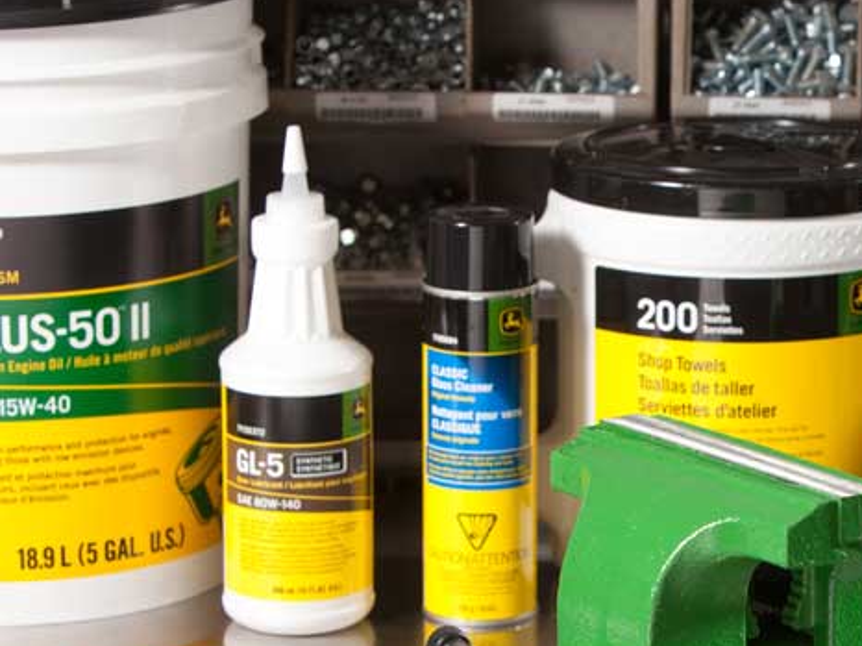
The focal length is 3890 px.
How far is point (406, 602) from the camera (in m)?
2.361
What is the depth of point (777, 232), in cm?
225.0
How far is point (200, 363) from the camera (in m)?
2.279
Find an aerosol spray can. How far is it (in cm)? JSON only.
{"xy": [478, 417], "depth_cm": 226.4}
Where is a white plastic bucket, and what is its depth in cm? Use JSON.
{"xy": [740, 285], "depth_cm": 225.2}
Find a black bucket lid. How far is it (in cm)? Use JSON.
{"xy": [737, 169], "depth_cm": 226.8}
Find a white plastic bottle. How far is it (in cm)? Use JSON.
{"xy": [298, 430], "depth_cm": 223.1}
